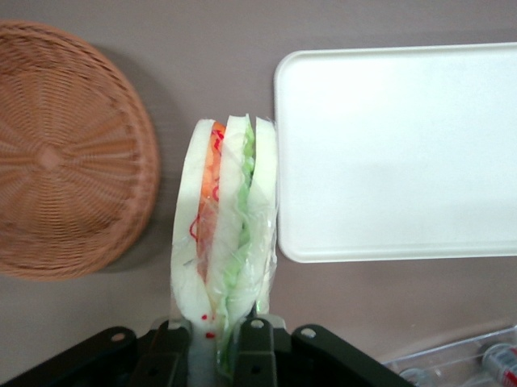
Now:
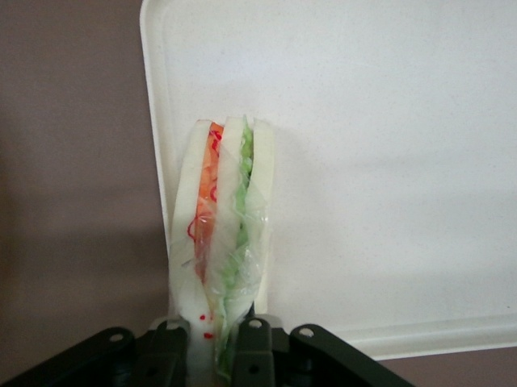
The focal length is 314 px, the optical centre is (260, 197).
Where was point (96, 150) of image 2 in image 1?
hidden
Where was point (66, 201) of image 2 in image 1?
hidden
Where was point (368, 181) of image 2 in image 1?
[385, 165]
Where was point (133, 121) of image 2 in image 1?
hidden
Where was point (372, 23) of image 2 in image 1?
[395, 80]
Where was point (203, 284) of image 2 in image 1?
moved
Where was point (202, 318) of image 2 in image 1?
moved
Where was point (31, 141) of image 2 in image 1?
hidden
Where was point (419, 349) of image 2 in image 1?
[405, 258]
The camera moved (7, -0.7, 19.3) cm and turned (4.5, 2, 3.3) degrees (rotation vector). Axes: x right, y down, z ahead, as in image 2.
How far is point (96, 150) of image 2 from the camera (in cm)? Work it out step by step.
Same point in image 1: hidden, so can't triangulate
Estimated depth: about 21.0 cm
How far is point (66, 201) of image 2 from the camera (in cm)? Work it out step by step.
Same point in image 1: hidden, so can't triangulate
Estimated depth: about 21.3 cm
